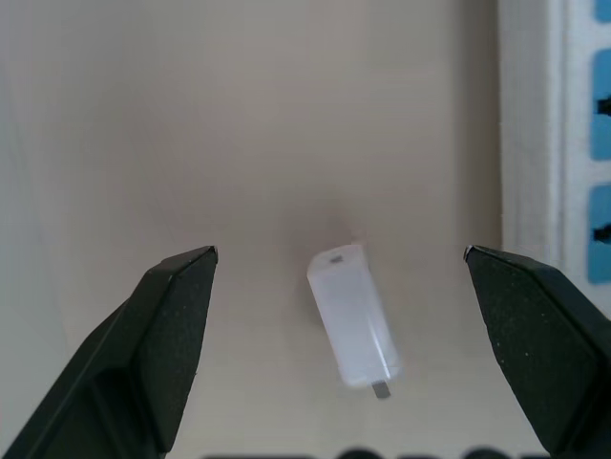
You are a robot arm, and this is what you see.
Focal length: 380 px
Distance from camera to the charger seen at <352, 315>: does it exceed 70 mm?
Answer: yep
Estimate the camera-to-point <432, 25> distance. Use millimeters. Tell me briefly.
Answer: Point <432, 25> has a depth from the camera of 144 mm.
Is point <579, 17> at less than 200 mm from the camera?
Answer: yep
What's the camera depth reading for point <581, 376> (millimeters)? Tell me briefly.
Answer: Relative to the camera, point <581, 376> sits at a depth of 62 mm.
